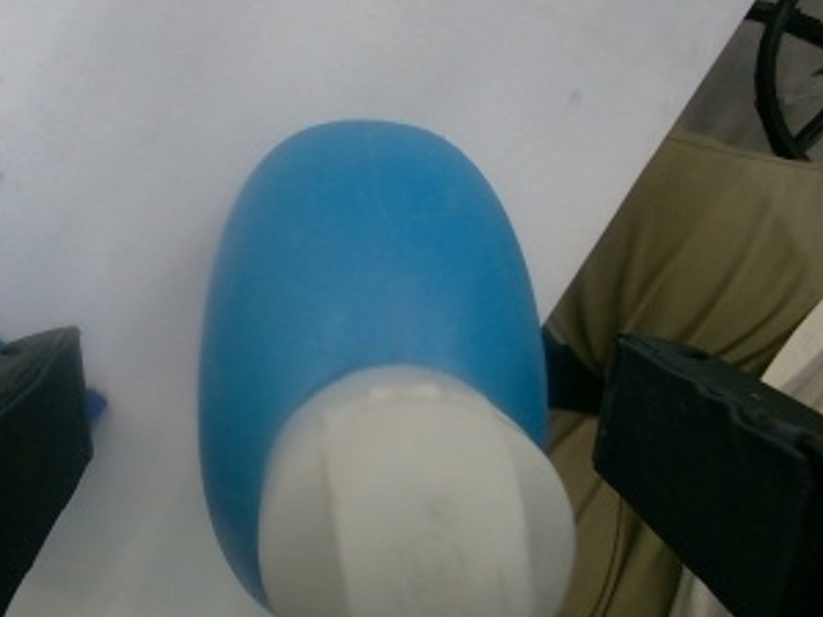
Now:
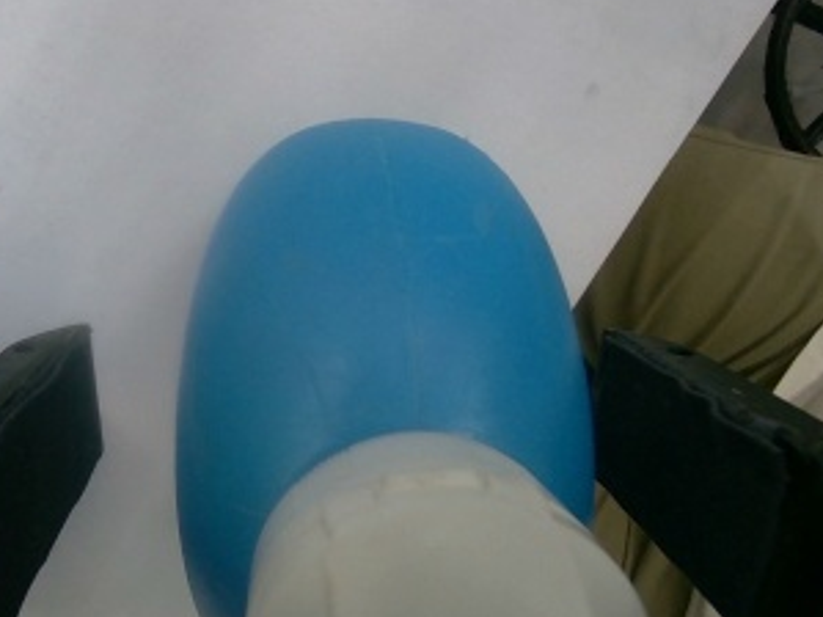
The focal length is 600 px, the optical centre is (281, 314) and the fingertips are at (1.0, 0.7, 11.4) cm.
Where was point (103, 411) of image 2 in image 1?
[116, 397]
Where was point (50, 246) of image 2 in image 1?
[66, 242]
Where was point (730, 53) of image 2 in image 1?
[705, 61]
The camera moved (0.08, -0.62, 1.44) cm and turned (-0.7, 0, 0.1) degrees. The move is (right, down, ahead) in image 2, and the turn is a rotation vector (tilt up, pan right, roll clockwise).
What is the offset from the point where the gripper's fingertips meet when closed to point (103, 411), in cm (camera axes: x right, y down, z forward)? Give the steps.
Same point in image 1: (116, 397)
Lens distortion: small
With the camera's turn undone = (116, 397) rotated by (0.7, 0, -0.1) degrees = (116, 390)
Shift in y = 390 - 411 = -21 px
Pixels from centre = 390 - 314 = 76 px
Depth = (focal length * move down - pixels from centre * move ahead) / shift = (600 * (-0.62) - 76 * 1.44) / (-21) = (-372 - 109.44) / (-21) = -481.44 / (-21) = 22.9 cm
Right of the camera = (x - centre x) * depth / focal length = (103 - 281) * 22.9 / 600 = -6.8 cm
Down from the camera = (y - centre y) * depth / focal length = (411 - 314) * 22.9 / 600 = 3.7 cm
From the fingertips = (right, down, depth) - fingertips = (-6.8, 3.7, 22.9) - (1.0, 0.7, 11.4) = (-7.8, 3.0, 11.5) cm
Is that point where the fingertips would close? no
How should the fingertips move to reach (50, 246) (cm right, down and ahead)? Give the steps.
Same point in image 1: (66, 242)
Lens distortion: small
With the camera's turn undone = (66, 242) rotated by (0.7, 0, -0.1) degrees = (66, 235)
Shift in x = 66 - 50 = 16 px
Pixels from centre = 66 - 281 = -215 px
Depth = (focal length * move right - pixels from centre * move ahead) / shift = (600 * 0.08 - (-215) * 1.44) / 16 = (48 - (-309.6)) / 16 = 357.6 / 16 = 22.4 cm
Right of the camera = (x - centre x) * depth / focal length = (50 - 281) * 22.4 / 600 = -8.6 cm
Down from the camera = (y - centre y) * depth / focal length = (246 - 314) * 22.4 / 600 = -2.5 cm
From the fingertips = (right, down, depth) - fingertips = (-8.6, -2.5, 22.4) - (1.0, 0.7, 11.4) = (-9.6, -3.2, 11.0) cm
Is that point where the fingertips would close? no
